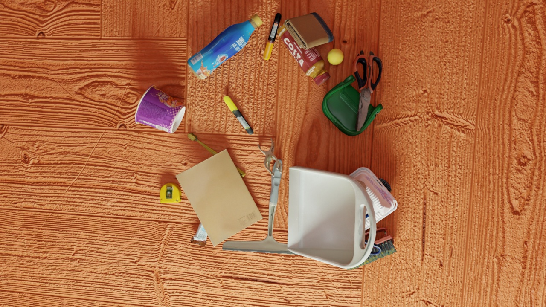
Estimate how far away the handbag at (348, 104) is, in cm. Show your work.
Opposite edges: (332, 88), (368, 125)
Physical size ≈ 13.0 cm
Size in pixels = √((368 − 332)² + (125 − 88)²) = 52 px
Focal length ≈ 390 px
Depth = focal length × physical size / size in pixels = 390 × 13.0 / 52 = 97.5 cm
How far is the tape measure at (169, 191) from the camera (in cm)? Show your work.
Opposite edges: (159, 193), (181, 193)
Physical size ≈ 5.9 cm
Size in pixels = 181 − 159 = 22 px
Depth = focal length × physical size / size in pixels = 390 × 5.9 / 22 = 104.6 cm
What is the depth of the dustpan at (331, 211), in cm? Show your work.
Opposite edges: (331, 172), (331, 264)
Physical size ≈ 21.1 cm
Size in pixels = 264 − 172 = 92 px
Depth = focal length × physical size / size in pixels = 390 × 21.1 / 92 = 89.4 cm
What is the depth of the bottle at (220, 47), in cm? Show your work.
Opposite edges: (192, 72), (259, 18)
Physical size ≈ 22.2 cm
Size in pixels = √((259 − 192)² + (72 − 18)²) = 86 px
Depth = focal length × physical size / size in pixels = 390 × 22.2 / 86 = 100.7 cm
